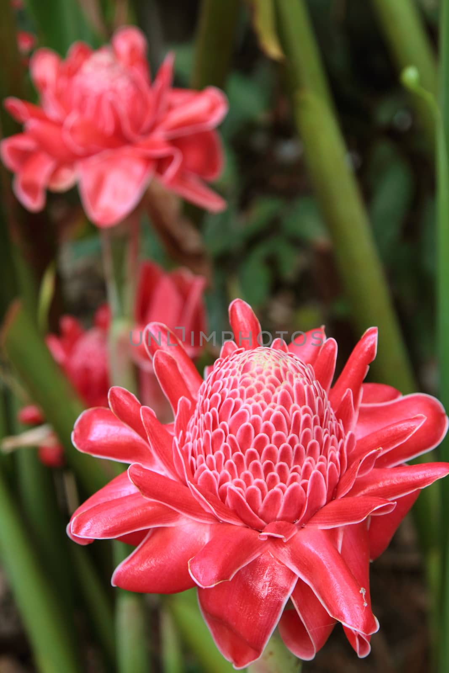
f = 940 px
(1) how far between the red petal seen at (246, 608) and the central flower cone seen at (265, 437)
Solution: 5.9 centimeters
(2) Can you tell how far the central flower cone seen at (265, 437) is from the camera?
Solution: 33.3 centimeters
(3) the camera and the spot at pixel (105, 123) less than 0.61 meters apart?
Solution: yes
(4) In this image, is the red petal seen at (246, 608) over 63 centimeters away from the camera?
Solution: no
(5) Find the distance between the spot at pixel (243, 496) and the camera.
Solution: 33.5 centimeters
